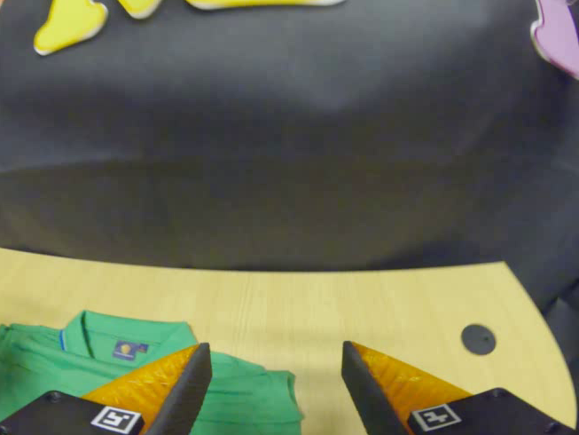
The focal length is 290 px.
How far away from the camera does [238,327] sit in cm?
29.1

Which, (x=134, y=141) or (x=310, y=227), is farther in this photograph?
(x=310, y=227)

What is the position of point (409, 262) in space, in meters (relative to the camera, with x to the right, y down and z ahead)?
(0.174, 0.071, 0.382)

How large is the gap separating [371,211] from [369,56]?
193 mm

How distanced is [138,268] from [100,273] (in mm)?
63

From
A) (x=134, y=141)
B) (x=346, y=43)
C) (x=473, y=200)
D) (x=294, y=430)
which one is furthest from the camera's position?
(x=473, y=200)

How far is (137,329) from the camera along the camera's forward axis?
0.875 feet

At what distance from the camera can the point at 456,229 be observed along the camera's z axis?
1.115ft

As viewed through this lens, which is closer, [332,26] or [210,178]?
[332,26]

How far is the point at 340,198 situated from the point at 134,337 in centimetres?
29.2

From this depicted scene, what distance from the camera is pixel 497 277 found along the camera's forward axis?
13.92 inches

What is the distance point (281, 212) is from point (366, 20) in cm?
25.0

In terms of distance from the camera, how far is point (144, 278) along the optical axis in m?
0.35

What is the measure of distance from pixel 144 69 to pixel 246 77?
0.10 m

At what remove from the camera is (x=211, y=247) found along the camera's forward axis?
35.6 centimetres

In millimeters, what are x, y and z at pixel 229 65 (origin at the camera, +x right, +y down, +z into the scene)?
(-52, -158, 222)

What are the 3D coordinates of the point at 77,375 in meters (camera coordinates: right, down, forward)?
(-0.221, 0.189, 0.191)

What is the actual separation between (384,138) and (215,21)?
0.21 meters

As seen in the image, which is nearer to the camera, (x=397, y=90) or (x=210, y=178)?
(x=397, y=90)

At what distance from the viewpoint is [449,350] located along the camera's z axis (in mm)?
254

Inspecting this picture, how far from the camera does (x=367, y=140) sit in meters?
0.27

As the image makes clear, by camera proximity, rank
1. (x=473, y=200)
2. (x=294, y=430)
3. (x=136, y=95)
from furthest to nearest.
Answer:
(x=473, y=200) → (x=136, y=95) → (x=294, y=430)

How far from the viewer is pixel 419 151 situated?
27.1 centimetres
